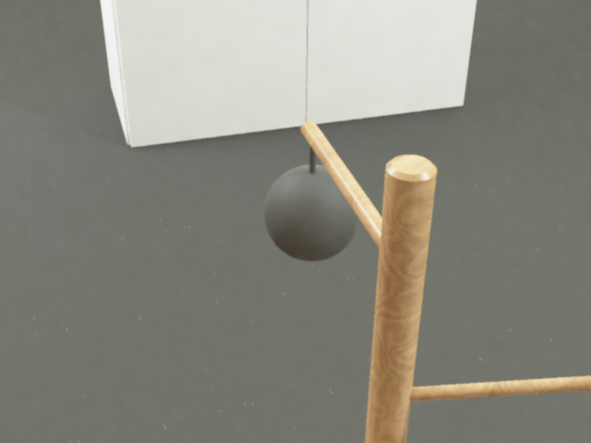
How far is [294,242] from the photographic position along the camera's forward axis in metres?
0.448

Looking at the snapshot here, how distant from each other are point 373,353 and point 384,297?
0.118 ft

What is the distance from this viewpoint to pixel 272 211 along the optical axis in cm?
45.1

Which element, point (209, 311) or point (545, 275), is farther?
point (545, 275)

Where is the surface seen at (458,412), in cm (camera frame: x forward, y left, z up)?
(71.4, -14.3, -16.7)

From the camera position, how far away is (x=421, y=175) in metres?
0.317

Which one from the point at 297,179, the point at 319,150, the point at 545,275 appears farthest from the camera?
the point at 545,275

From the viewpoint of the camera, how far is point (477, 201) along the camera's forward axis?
1.017 m

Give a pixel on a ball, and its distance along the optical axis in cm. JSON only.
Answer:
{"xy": [308, 215], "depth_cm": 44.0}

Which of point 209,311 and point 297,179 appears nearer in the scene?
point 297,179

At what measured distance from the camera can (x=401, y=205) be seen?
32.2cm

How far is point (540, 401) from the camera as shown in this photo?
72.6 centimetres

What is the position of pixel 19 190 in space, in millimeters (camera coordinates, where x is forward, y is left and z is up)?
(1032, 349, 39)

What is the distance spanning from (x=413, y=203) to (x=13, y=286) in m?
0.647

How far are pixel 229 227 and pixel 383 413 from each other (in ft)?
1.960

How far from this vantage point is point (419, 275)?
34.3cm

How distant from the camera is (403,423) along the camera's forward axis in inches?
15.33

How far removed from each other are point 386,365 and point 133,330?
481 mm
